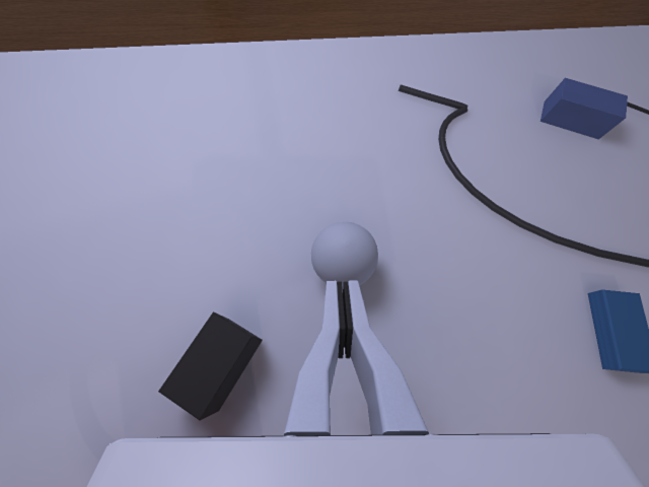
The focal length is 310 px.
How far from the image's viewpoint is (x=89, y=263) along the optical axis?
0.713 feet

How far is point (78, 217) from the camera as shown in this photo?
229mm

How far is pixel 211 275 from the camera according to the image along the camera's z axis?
0.708 ft

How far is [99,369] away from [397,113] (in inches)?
11.31

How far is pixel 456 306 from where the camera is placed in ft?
0.692

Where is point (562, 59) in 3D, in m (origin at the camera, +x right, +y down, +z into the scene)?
(0.224, -0.173, 0.294)

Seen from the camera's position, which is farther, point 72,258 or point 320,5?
point 320,5

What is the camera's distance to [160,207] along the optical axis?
233mm

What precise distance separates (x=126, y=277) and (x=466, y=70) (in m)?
0.332

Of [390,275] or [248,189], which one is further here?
[248,189]

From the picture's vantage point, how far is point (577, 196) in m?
0.242

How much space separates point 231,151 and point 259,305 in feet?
0.418

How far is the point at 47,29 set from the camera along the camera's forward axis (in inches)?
63.10

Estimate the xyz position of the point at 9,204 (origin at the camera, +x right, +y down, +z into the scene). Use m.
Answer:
(-0.234, -0.029, 0.232)

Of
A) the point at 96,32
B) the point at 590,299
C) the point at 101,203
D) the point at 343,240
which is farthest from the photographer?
the point at 96,32

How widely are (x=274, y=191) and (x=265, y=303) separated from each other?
0.282ft

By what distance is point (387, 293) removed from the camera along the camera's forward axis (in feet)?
0.699
